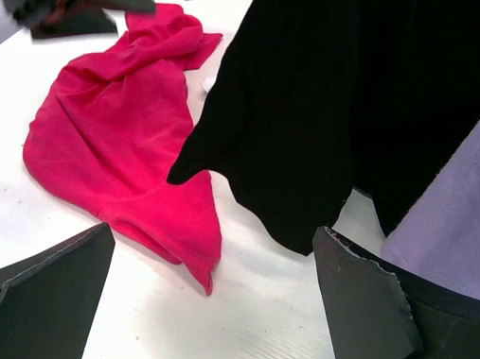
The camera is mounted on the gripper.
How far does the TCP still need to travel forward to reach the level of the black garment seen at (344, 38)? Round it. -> 11 cm
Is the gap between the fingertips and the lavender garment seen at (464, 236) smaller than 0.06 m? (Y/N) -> N
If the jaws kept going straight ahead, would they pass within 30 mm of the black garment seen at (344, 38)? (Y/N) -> N
